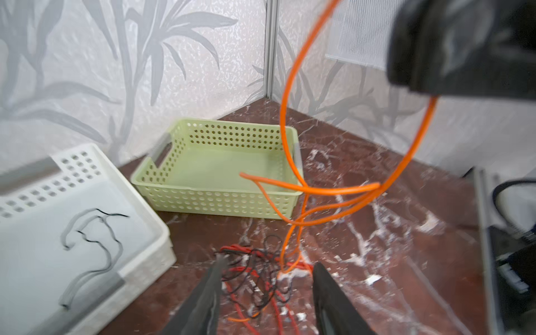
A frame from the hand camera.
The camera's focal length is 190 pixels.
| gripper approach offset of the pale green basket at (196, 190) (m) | 0.200 |
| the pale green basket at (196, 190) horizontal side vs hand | left |
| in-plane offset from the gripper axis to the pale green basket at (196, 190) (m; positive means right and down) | -0.113, 0.083 |
